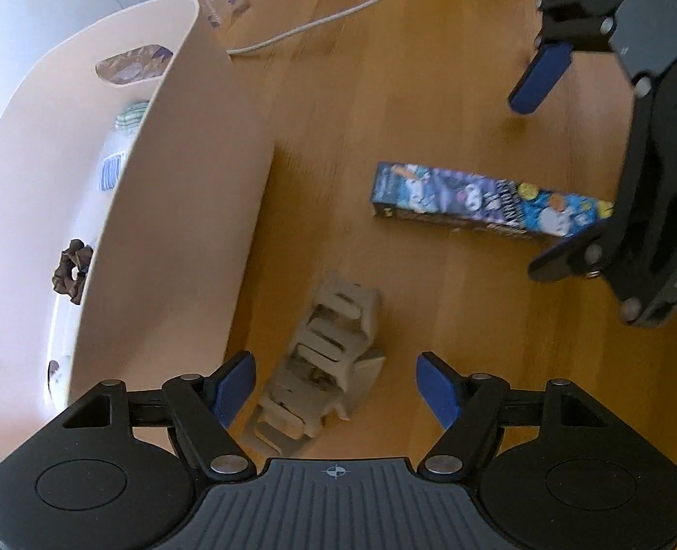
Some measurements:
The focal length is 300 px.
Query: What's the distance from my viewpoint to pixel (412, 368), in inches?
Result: It's 6.5 in away.
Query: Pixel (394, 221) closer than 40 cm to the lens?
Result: Yep
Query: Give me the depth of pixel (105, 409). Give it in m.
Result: 0.068 m or so.
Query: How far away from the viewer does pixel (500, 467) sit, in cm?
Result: I'd say 4.9 cm.
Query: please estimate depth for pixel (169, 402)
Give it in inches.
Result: 2.9 in or so.
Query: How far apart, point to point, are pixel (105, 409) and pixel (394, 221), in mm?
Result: 173 mm
